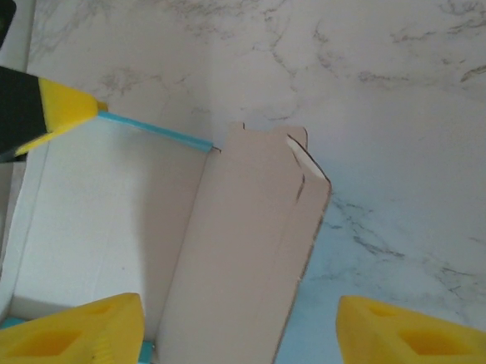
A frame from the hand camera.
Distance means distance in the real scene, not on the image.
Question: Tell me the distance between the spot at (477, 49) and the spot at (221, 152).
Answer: 6.9 inches

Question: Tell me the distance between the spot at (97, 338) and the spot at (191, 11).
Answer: 13.0 inches

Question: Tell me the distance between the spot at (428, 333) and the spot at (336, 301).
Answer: 5.7 inches

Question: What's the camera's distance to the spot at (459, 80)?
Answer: 7.1 inches

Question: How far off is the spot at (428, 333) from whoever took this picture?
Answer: 2.8 inches

